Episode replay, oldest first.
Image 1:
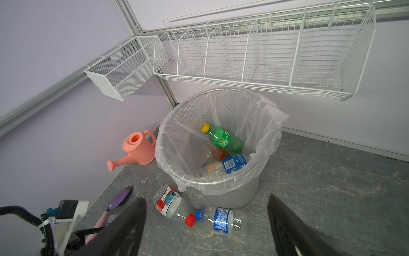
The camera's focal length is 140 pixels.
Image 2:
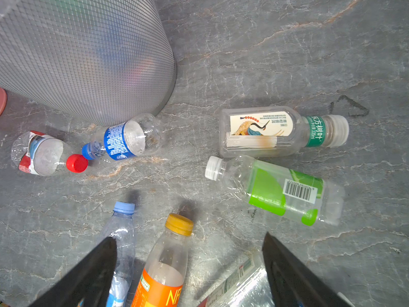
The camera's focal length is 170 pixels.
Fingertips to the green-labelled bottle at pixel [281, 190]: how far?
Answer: 15.5cm
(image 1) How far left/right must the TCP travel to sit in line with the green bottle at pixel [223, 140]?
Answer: 6.1cm to the right
